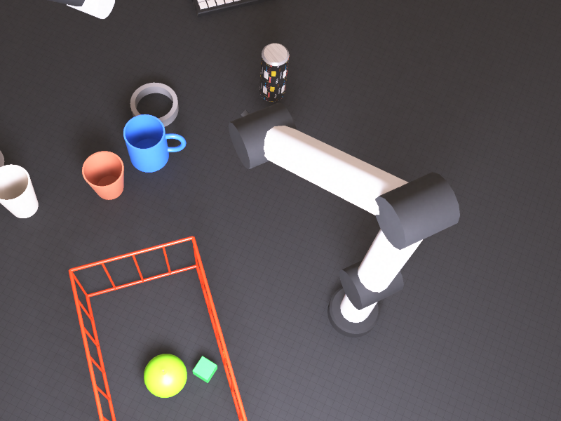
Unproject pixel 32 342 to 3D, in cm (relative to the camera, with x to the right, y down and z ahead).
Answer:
(-43.4, 23.1, 122.6)

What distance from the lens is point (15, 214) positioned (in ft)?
4.259

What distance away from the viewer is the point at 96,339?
48.34 inches

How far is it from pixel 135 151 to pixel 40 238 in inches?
9.43

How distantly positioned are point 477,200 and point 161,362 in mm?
688

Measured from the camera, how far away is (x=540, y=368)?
1.262 meters

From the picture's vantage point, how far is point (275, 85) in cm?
139.5

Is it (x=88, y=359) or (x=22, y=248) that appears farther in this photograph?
(x=22, y=248)

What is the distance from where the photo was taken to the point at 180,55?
58.59 inches

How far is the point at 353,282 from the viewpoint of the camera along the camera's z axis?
3.497 ft

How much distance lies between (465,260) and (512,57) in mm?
499

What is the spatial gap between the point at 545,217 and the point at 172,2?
2.984ft

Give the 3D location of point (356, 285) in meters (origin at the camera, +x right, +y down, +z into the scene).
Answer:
(0.115, 0.113, 1.063)

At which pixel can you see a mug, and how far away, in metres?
(146, 137), 1.394 metres

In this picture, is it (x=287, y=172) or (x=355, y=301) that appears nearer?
(x=355, y=301)

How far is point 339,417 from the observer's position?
3.959 ft

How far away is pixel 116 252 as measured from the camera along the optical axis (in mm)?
1302

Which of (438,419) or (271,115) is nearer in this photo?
(271,115)
